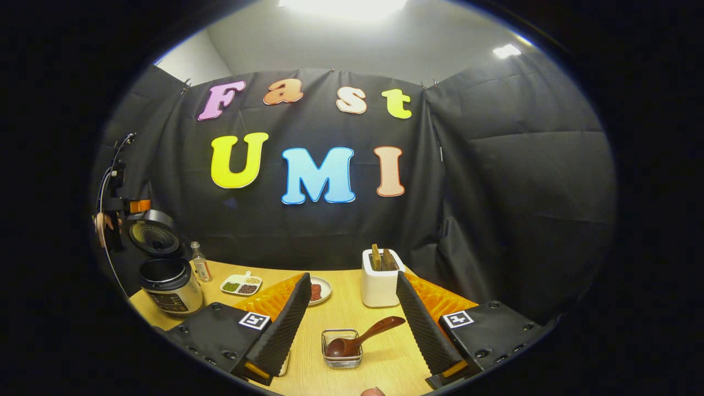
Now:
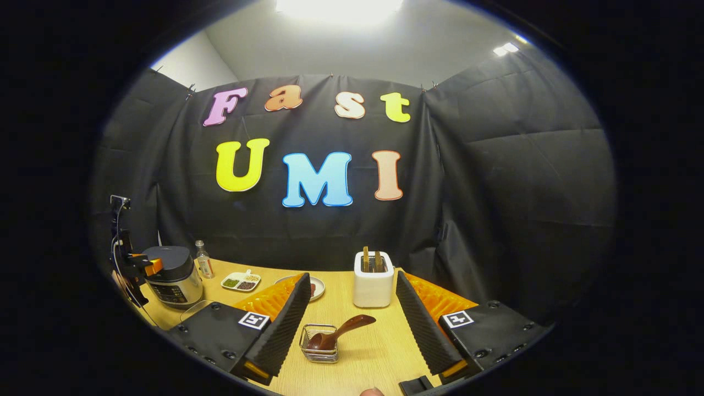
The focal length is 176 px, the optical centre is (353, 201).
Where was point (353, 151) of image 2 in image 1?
[355, 146]
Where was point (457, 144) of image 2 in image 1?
[459, 142]
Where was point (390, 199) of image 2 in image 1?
[392, 195]
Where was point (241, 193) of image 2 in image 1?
[238, 190]
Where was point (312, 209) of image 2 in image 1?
[313, 206]
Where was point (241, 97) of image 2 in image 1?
[238, 90]
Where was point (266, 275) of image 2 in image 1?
[266, 276]
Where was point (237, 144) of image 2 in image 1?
[234, 138]
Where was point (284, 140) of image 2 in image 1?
[283, 134]
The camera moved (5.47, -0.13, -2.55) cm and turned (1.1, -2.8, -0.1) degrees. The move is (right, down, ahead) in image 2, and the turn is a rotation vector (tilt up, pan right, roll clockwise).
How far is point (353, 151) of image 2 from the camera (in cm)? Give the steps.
Match in image 1: (355, 146)
Lens distortion: too large to triangulate
Depth ≈ 92.8 cm
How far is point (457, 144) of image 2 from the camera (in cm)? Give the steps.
Match in image 1: (459, 142)
Lens distortion: too large to triangulate
Depth ≈ 78.6 cm
